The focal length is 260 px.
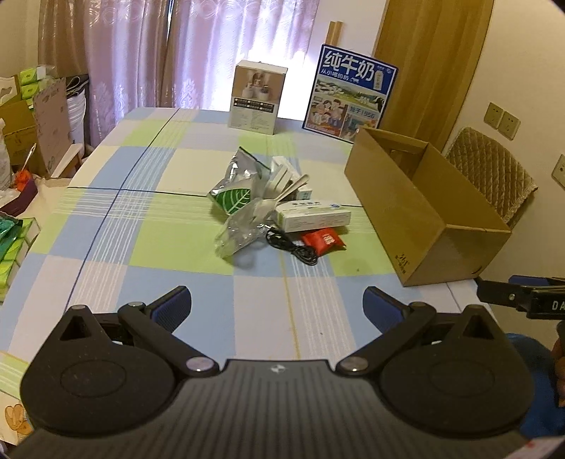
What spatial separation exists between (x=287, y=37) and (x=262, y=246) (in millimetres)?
1415

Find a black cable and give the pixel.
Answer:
(293, 247)

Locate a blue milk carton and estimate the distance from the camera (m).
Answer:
(350, 94), 0.672 m

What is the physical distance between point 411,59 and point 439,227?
29.81 inches

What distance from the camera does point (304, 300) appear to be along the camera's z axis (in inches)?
13.04

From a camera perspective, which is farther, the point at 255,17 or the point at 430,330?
the point at 255,17

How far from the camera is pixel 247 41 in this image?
124.9 centimetres

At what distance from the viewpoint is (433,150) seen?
553mm

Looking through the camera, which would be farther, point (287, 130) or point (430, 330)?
point (287, 130)

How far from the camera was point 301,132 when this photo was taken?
0.750 metres

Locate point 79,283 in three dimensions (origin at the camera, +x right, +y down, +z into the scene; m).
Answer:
(-0.262, 0.077, 0.271)

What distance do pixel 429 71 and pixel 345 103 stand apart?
16.84 inches

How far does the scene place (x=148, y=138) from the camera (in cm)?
57.5

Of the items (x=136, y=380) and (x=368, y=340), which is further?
(x=368, y=340)

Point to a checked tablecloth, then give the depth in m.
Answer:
(177, 247), 0.358 m

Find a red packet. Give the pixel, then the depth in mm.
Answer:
(325, 240), 397 mm

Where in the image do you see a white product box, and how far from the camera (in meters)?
(257, 97), 0.627 meters

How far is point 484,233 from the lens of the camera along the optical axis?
31.8cm

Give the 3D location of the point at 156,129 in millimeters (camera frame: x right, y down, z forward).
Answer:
(-319, -253, 613)

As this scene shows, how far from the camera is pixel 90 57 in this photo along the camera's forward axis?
3.424 feet

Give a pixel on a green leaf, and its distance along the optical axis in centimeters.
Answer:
[235, 191], 41.2 centimeters

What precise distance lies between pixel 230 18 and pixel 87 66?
3.045 ft

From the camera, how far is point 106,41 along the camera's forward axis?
1014 millimetres
